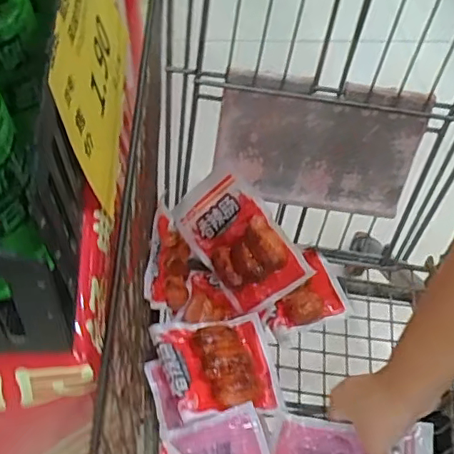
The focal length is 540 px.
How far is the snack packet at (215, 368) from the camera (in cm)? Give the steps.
Edge pixels: (163, 373), (271, 361)
Physical span ≈ 11.7 cm
Span in the image = √((271 − 163)² + (373 − 361)²) = 109 px
Distance from the camera = focal length × physical span / span in the image = 540 × 11.7 / 109 = 58.0 cm
